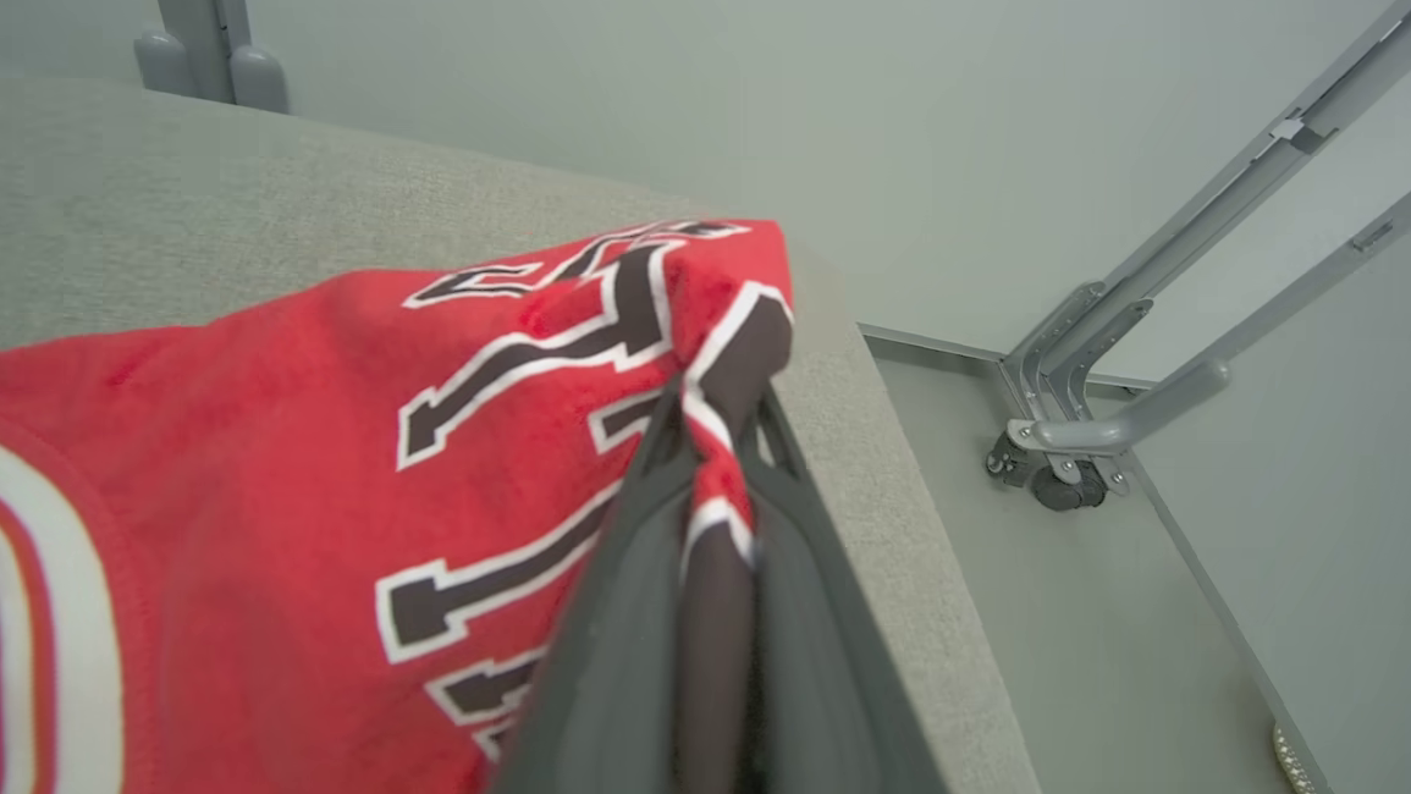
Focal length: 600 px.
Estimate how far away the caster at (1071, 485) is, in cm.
77.7
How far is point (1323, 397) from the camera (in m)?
0.612
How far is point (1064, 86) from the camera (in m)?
0.611
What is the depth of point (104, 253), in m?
0.194
